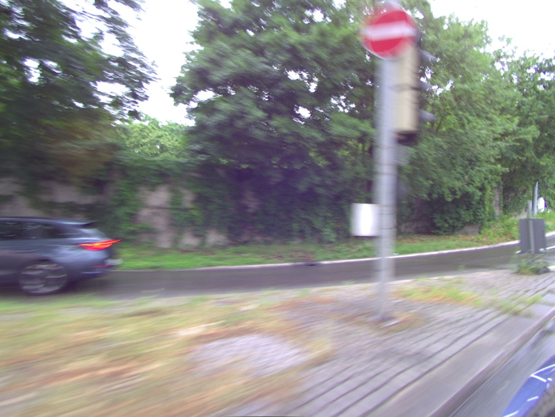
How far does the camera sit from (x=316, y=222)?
42.6 ft

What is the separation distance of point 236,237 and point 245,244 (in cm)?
77

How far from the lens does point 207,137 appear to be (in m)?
10.7

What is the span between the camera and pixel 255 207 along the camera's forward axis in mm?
13338

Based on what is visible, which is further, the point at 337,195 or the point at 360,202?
the point at 337,195

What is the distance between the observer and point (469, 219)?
18.1 meters

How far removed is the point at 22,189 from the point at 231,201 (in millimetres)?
8031

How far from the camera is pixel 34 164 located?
1297 centimetres

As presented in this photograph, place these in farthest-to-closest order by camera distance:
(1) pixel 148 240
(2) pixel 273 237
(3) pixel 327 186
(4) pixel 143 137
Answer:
(4) pixel 143 137
(2) pixel 273 237
(3) pixel 327 186
(1) pixel 148 240

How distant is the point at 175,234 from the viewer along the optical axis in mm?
11701

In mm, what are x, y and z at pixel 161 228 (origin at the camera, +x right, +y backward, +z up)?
(-3946, -11603, -653)

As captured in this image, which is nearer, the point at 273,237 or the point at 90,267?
the point at 90,267

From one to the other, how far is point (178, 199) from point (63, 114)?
505cm

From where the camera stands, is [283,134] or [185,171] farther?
[185,171]

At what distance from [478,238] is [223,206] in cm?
1206

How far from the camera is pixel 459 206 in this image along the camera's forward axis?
17.6 m

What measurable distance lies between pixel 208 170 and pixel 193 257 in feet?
9.99

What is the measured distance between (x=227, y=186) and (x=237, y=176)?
2.55 feet

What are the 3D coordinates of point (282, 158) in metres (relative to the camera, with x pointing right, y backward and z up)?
(0.15, -11.25, 1.58)

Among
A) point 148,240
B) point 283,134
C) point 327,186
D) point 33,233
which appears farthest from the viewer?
point 327,186

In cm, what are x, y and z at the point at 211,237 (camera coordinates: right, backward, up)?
(-241, -1237, -102)

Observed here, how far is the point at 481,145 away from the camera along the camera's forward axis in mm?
16112

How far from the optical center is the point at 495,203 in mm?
21903
